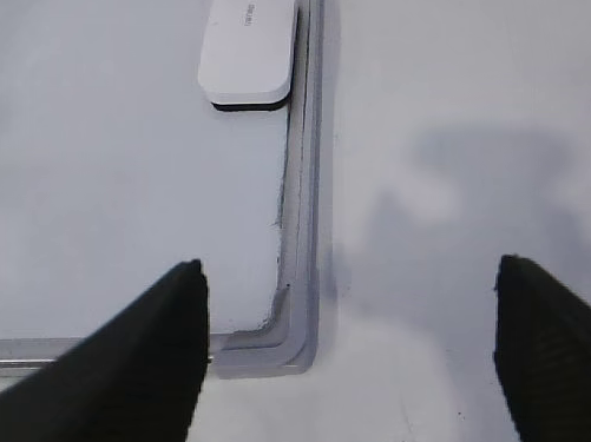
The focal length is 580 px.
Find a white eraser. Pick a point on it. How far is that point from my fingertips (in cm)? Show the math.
Where the fingertips would meet: pixel (348, 295), depth: about 12.1 cm
White eraser: pixel (248, 45), depth: about 39.8 cm
Forward = object depth - fingertip depth = 39.8 - 12.1 = 27.7 cm
Right of the fingertips: about -7.2 cm
Down from the fingertips: about -11.4 cm
Straight-line distance = sqrt(forward^2 + right^2 + down^2) = sqrt(27.7^2 + (-7.2)^2 + (-11.4)^2) = 30.8 cm
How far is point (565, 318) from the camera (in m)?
0.091
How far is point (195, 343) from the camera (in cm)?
11.1
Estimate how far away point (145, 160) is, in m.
0.382
